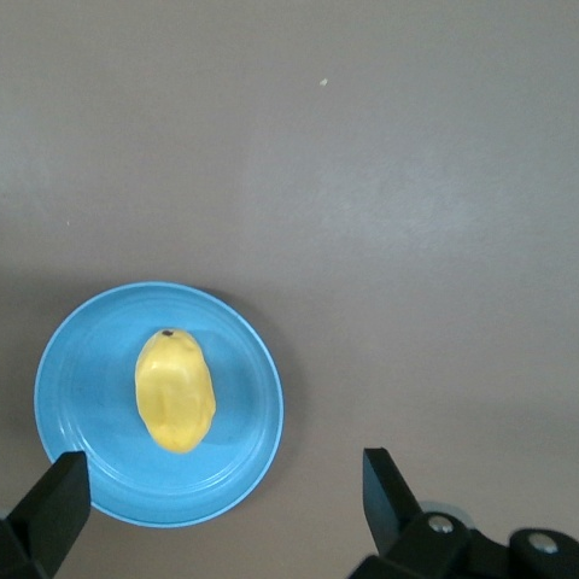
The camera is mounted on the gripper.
Q1. Toward which side of the frame must the potato be moved to get to the plate @ (87, 374)? Say left or right.
A1. left

Q2. Is the potato less broad than 2 centimeters?
A2. no

